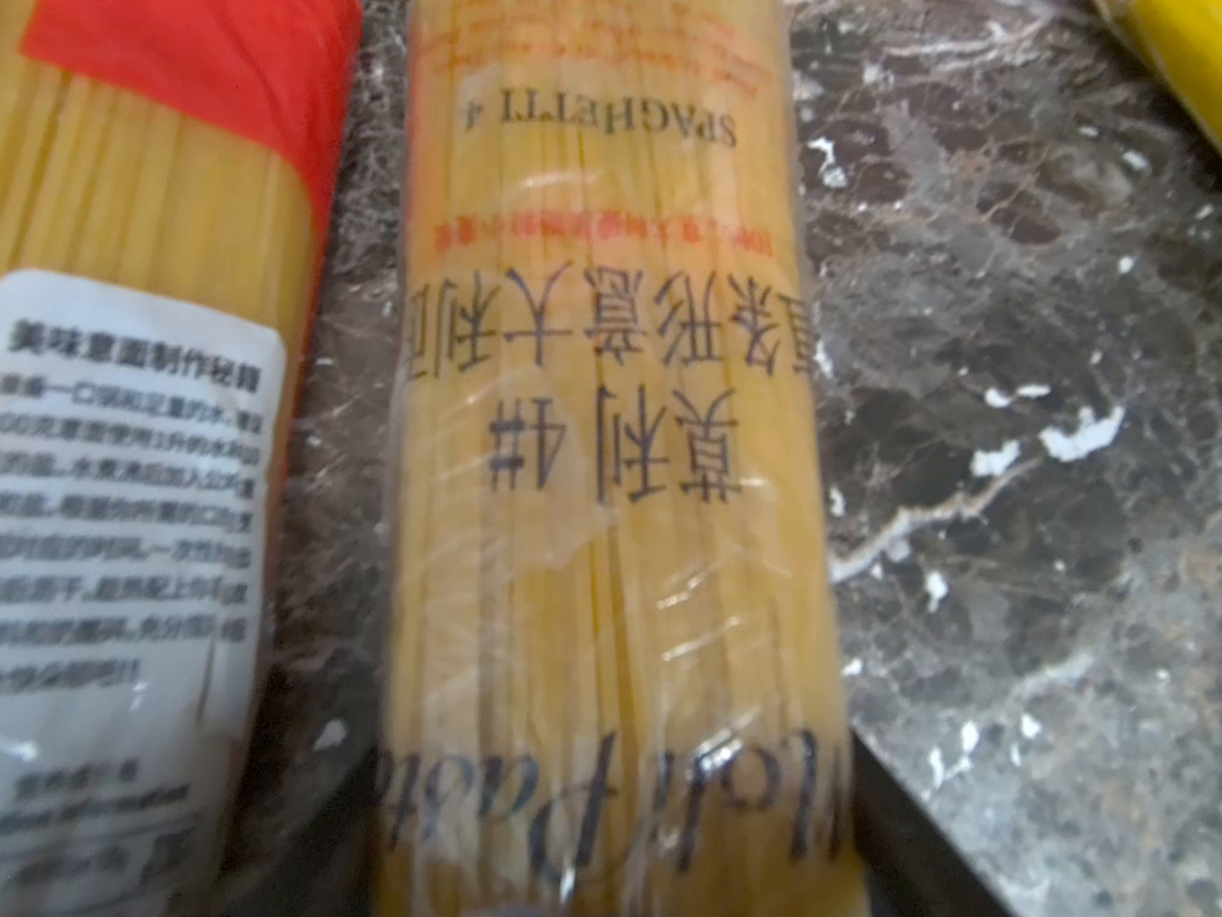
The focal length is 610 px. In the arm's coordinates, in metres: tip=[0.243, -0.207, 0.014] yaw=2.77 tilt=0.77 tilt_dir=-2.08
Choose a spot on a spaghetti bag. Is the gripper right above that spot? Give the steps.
Spaghetti bag: pixel (61, 61)
Spot straight below the gripper: (609, 756)
Gap right in the picture ~ -0.081 m
Gap up in the picture ~ 0.091 m
Picture right, in the arm's axes = (cos(yaw), sin(yaw)) = (cos(2.77), sin(2.77)) = (-0.932, 0.363)
Picture up, in the arm's axes = (-sin(yaw), cos(yaw)) = (-0.363, -0.932)
Move = gap right * picture right + gap up * picture up = -0.081 * (-0.932, 0.363) + 0.091 * (-0.363, -0.932) = (0.042, -0.114) m
Goal = tip + move = (0.243, -0.207) + (0.042, -0.114) = (0.285, -0.321) m
Length of the move = sqrt(0.042**2 + (-0.114)**2) = 0.121 m
Lined up (within 0.02 m)? 0.121 >= 0.02, so no
